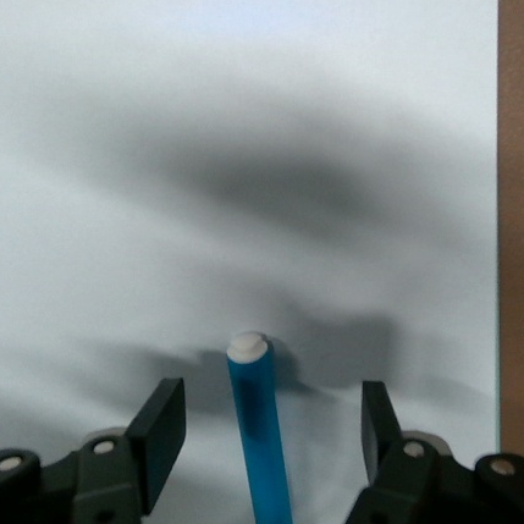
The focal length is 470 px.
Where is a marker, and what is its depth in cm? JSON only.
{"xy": [258, 439], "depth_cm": 17.8}
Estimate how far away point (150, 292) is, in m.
0.177
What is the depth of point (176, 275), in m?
0.175
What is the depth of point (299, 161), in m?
0.164
